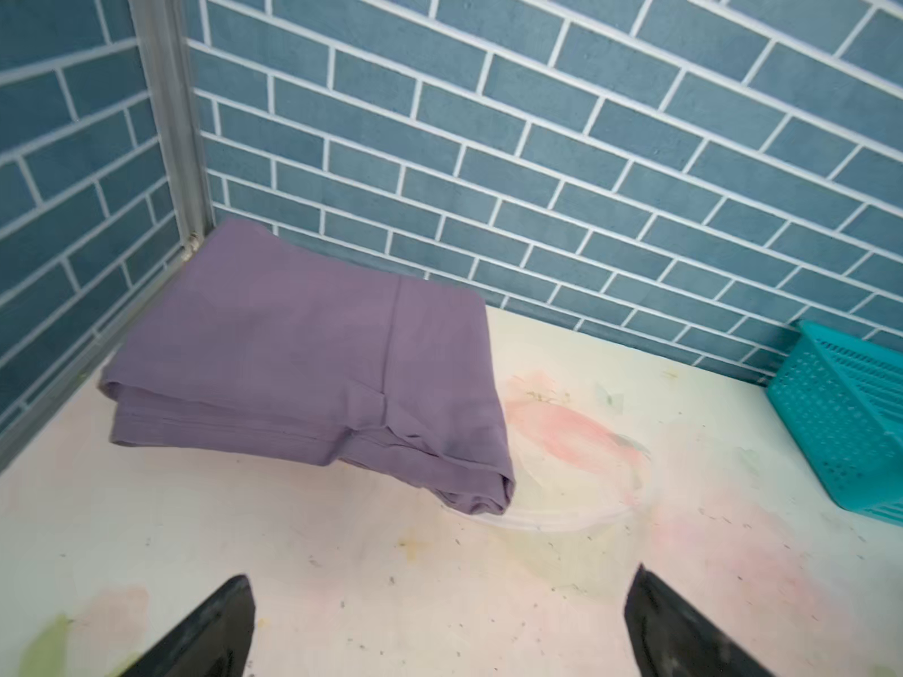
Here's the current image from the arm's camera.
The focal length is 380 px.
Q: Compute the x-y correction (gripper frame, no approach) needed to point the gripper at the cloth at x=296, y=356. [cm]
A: 13 cm to the left / 7 cm down
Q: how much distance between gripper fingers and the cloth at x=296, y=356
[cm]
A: 28 cm
